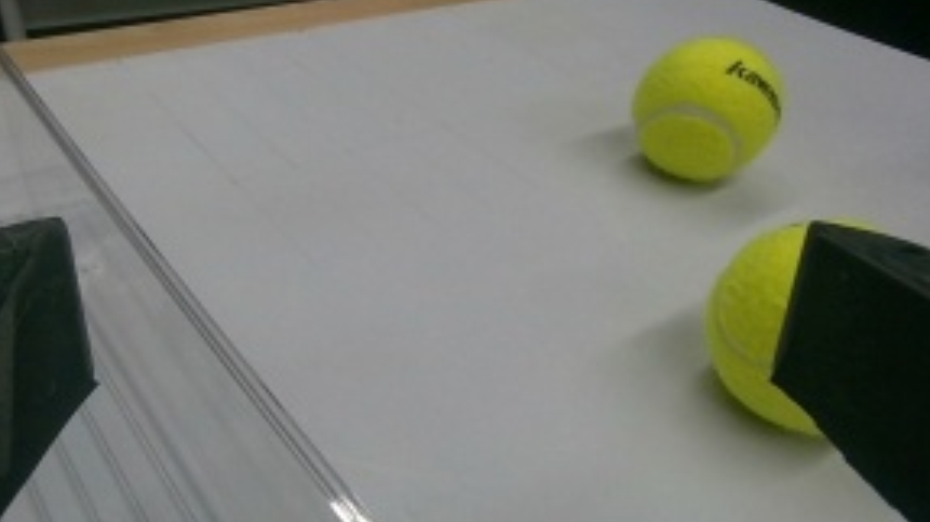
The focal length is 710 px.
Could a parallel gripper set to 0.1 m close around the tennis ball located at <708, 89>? Yes.
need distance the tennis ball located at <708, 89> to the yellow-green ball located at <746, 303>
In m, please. Around 0.143 m.
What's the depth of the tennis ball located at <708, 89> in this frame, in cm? Around 31.0 cm.
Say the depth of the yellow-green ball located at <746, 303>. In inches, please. Around 8.1 in.
